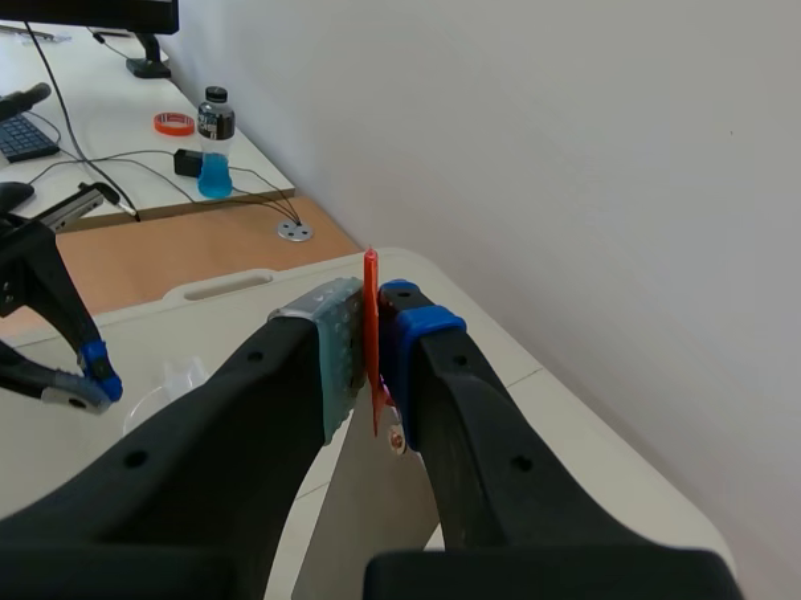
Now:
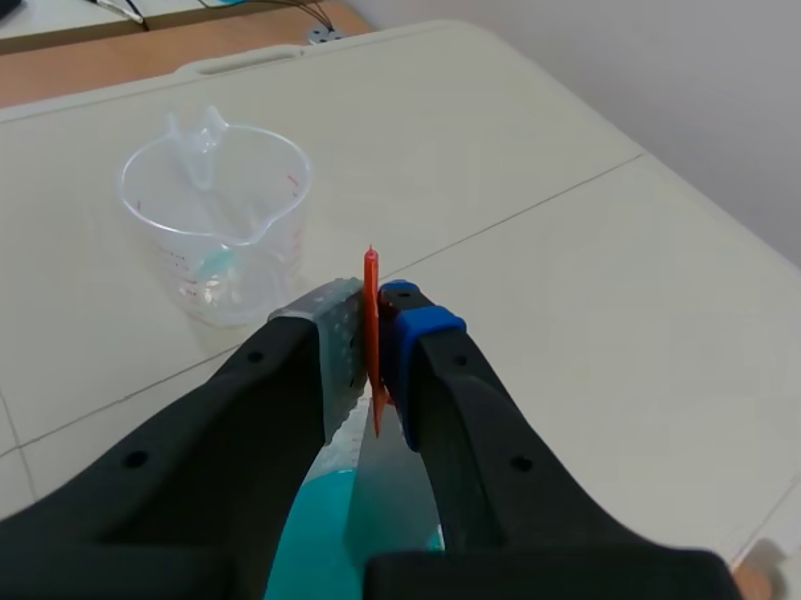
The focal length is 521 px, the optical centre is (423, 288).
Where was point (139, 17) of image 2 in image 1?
[133, 210]
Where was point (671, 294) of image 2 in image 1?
hidden
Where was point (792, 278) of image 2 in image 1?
[656, 481]
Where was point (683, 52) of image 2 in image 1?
[575, 282]
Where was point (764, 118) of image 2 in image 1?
[637, 338]
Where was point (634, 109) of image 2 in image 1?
[543, 318]
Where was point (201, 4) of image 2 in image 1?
[189, 199]
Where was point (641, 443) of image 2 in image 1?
out of view
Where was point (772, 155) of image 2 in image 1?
[646, 367]
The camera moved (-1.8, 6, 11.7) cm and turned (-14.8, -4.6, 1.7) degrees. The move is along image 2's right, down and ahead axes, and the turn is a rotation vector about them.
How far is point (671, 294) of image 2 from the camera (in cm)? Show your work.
Same point in image 1: hidden, so can't triangulate
Estimated depth ≈ 39.1 cm
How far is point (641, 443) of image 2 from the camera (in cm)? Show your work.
Same point in image 1: out of view, so can't triangulate
Estimated depth ≈ 31.5 cm
